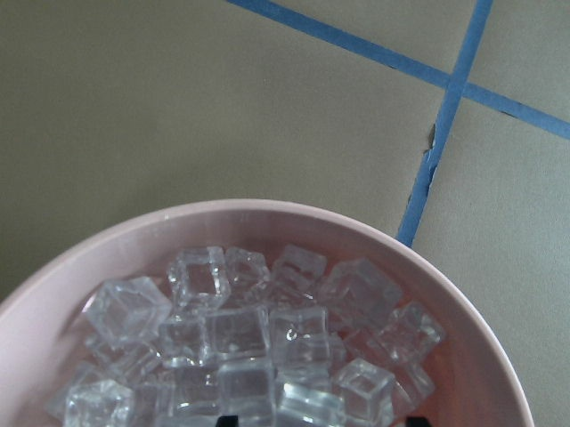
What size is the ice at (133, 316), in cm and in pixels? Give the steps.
Actual size: about 3.0 cm
Edge pixels: (105, 282), (151, 338)
Size in the image = sqrt((151 - 105)^2 + (338 - 282)^2) = 72 px
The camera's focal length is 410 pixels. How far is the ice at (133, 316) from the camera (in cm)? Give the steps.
Depth = focal length * actual size / size in the image = 410 * 3.0 / 72 = 17.1 cm
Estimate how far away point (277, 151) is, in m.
0.238
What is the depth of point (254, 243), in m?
0.183
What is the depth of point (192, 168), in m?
0.233
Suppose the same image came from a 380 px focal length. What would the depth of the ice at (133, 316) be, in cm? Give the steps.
Depth = focal length * actual size / size in the image = 380 * 3.0 / 72 = 15.8 cm
